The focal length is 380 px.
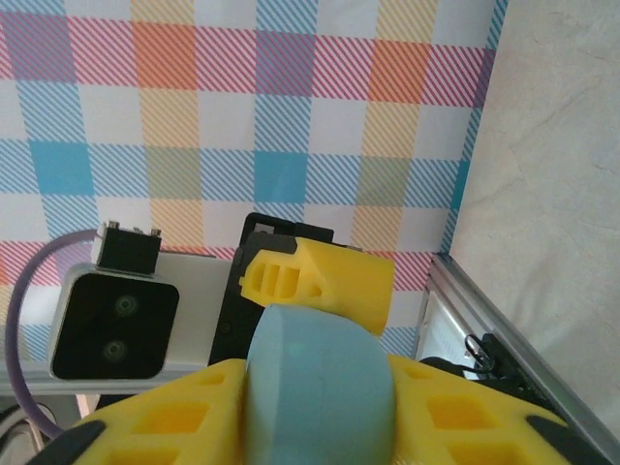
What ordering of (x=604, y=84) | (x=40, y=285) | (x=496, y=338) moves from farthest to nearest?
(x=40, y=285) → (x=496, y=338) → (x=604, y=84)

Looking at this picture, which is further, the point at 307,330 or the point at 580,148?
the point at 580,148

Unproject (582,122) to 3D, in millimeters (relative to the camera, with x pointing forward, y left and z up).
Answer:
(376, -277, 111)

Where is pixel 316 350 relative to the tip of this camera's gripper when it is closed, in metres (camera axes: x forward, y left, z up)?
(-0.019, -0.001, 0.012)

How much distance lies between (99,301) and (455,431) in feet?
0.427

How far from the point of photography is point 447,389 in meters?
0.072

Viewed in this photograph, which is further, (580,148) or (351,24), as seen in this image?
(351,24)

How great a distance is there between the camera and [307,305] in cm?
11.2

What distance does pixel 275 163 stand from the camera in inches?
24.60

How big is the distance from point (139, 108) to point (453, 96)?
493mm

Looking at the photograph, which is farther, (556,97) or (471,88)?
(471,88)

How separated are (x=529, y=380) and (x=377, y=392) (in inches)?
18.17

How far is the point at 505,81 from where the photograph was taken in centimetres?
50.7

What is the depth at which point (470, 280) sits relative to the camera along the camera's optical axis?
60.7 centimetres

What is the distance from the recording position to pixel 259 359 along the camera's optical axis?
8.2 centimetres

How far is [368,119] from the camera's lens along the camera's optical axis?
0.610m

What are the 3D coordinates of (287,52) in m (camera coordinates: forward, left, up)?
(0.562, 0.027, 0.269)

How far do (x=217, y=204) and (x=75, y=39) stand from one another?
0.309 m

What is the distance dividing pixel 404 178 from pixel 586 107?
0.302 metres

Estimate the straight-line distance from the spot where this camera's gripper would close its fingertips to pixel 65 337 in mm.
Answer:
98

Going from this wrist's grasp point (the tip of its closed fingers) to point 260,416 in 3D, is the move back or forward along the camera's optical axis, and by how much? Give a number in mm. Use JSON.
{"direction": "back", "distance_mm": 21}

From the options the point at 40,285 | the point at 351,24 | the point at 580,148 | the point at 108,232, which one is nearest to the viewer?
the point at 108,232

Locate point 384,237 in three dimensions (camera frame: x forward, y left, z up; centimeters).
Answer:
(69.4, -14.3, -0.7)

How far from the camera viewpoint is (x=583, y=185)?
0.373 metres

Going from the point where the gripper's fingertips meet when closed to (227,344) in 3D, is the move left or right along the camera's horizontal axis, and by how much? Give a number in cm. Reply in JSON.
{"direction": "left", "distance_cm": 3.6}

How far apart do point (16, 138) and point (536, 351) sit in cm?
78.4

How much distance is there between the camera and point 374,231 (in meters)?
0.687
